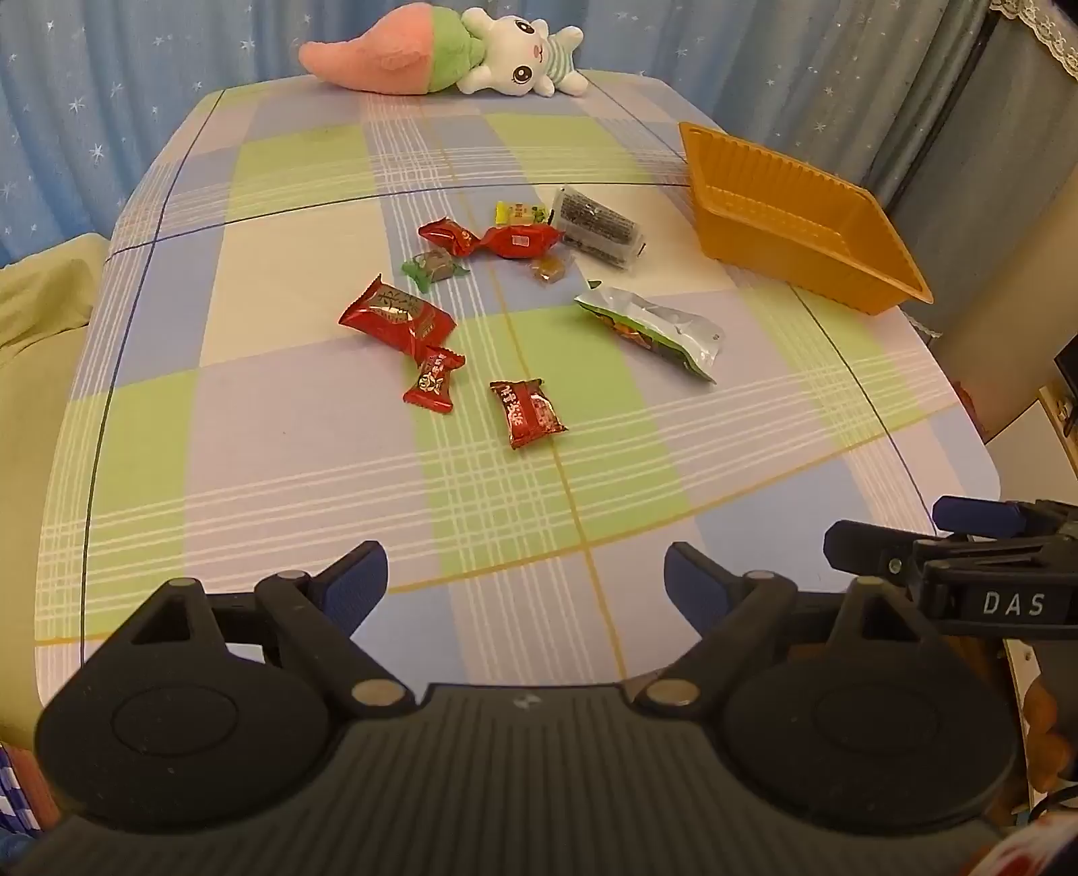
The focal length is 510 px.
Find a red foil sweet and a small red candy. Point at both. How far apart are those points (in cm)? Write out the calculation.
Red foil sweet: pixel (529, 412), depth ≈ 29.6 cm
Small red candy: pixel (402, 321), depth ≈ 30.5 cm
Difference across the image ≈ 9.8 cm
Depth difference = 30.5 − 29.6 = 0.9 cm
Total distance = √(difference across the image² + depth difference²) = √(9.8² + 0.9²) = 9.8 cm
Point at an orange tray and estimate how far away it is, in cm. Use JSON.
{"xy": [773, 214], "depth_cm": 51.3}
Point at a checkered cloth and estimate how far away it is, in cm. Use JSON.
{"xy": [237, 436], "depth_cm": 27.5}
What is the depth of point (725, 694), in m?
0.060
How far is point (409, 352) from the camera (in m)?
0.306
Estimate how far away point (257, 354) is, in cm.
30.9
